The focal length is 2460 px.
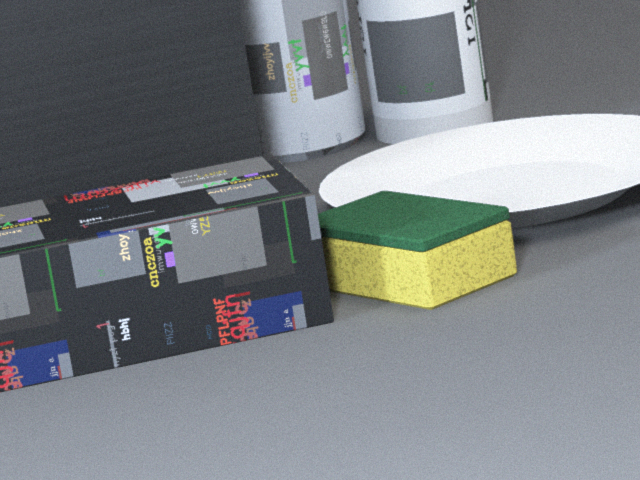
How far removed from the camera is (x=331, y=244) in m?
1.136

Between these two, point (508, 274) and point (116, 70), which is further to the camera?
point (116, 70)

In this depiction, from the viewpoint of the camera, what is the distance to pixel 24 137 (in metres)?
1.222

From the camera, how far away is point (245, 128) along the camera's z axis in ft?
4.135

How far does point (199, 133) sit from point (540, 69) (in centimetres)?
37.6

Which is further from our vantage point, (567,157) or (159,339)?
(567,157)

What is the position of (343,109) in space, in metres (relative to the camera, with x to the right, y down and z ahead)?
(0.014, -0.075, 1.417)

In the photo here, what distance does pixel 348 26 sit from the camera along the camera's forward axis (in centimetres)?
142.4

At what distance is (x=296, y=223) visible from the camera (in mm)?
1087

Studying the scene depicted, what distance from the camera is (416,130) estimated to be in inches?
55.63

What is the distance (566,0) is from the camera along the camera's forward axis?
178.5cm

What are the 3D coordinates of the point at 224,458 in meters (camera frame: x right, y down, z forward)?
(-0.037, 0.085, 0.950)

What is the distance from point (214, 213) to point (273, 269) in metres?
0.037

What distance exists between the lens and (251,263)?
1086mm

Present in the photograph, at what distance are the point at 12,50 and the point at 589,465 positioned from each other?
17.55 inches

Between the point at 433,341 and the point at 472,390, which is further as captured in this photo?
the point at 433,341

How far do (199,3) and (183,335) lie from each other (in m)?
0.222

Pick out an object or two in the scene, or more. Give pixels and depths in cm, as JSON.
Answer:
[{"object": "plate", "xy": [506, 166], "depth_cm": 131.5}]
